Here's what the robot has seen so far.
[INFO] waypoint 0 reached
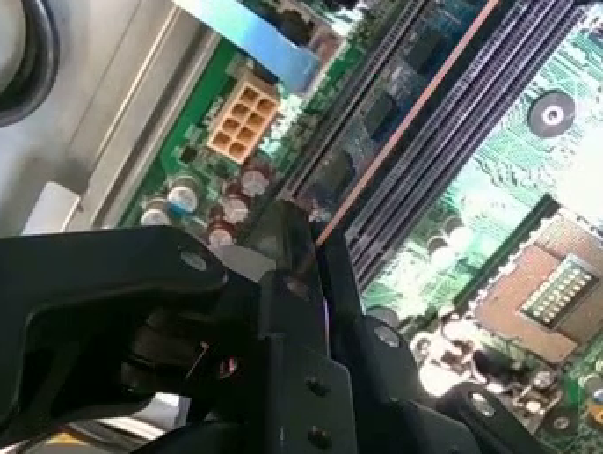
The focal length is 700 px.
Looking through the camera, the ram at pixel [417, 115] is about 173mm away.
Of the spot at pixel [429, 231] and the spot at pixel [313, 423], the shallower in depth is the spot at pixel [313, 423].
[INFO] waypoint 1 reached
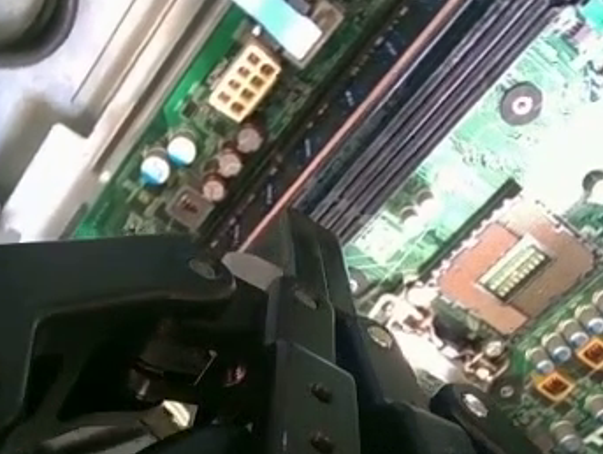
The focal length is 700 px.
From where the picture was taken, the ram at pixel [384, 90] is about 164mm away.
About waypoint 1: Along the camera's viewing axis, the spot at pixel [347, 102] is 173mm out.
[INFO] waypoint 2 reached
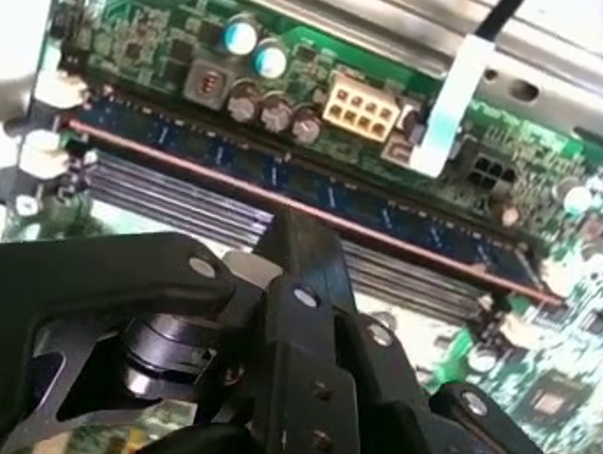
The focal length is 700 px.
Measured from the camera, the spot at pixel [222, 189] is 199mm away.
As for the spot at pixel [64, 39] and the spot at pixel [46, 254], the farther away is the spot at pixel [64, 39].
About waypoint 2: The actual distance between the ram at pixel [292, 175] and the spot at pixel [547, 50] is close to 85mm.
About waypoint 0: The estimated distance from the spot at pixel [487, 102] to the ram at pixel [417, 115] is 17mm.
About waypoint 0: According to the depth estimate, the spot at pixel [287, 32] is 160mm from the camera.
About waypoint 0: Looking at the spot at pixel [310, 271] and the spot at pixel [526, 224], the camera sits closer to the spot at pixel [310, 271].
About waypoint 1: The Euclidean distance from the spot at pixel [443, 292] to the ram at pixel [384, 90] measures 87mm.
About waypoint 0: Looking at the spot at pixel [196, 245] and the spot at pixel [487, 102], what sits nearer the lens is the spot at pixel [196, 245].
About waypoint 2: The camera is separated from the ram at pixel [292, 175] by 187mm.
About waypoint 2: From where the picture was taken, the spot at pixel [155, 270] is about 105mm away.
